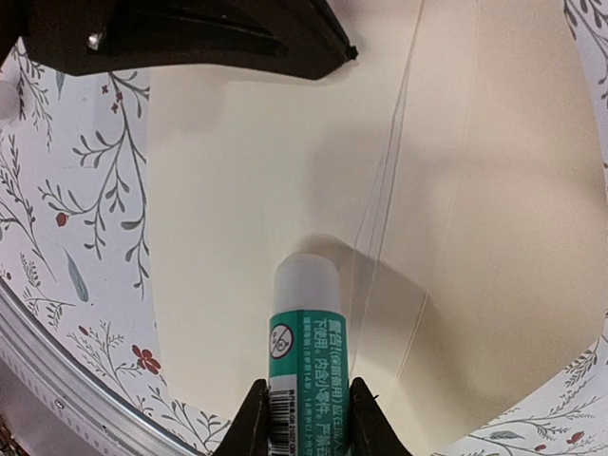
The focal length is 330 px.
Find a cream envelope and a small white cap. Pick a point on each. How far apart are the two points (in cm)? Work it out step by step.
Cream envelope: pixel (271, 165), depth ≈ 10.3 cm
Small white cap: pixel (307, 279), depth ≈ 9.3 cm
Difference across the image ≈ 3.7 cm
Depth difference = 10.3 - 9.3 = 1.0 cm
Total distance = √(difference across the image² + depth difference²) = √(3.7² + 1.0²) = 3.8 cm
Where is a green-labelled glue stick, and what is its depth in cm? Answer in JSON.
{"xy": [309, 355], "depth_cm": 8.0}
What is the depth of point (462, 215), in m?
0.096
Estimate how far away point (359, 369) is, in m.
0.120
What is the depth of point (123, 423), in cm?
18.1
